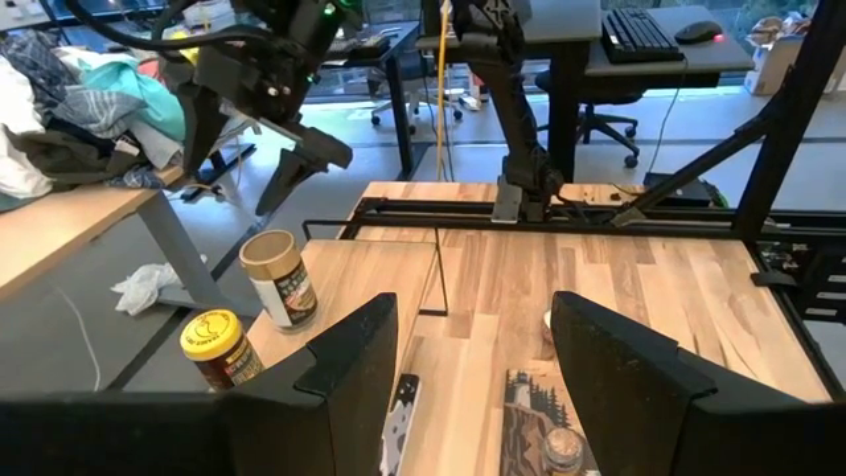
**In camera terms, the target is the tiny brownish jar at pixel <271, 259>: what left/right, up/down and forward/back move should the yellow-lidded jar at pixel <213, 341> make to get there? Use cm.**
right 2 centimeters, up 7 centimeters, forward 8 centimeters

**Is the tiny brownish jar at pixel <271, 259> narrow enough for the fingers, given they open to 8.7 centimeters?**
yes

